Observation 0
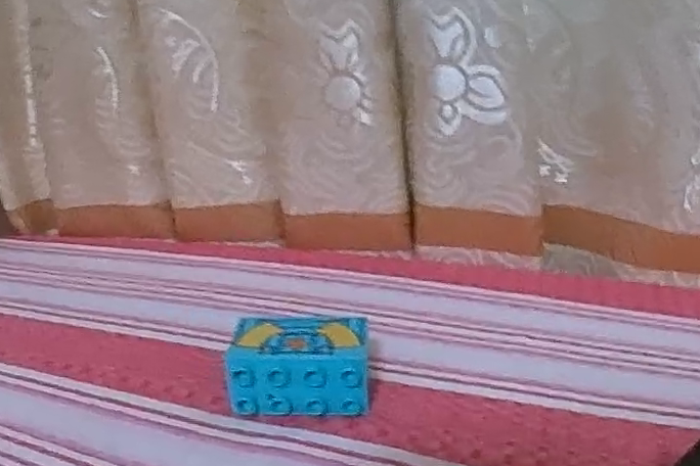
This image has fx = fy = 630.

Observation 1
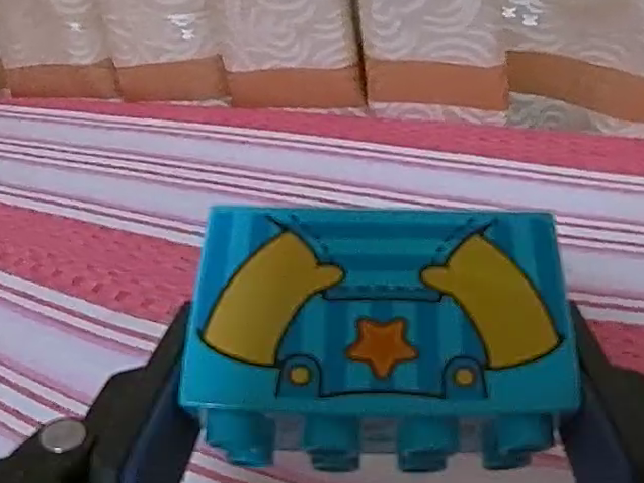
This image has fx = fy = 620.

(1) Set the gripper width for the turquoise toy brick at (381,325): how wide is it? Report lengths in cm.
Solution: Maybe 4.2 cm.
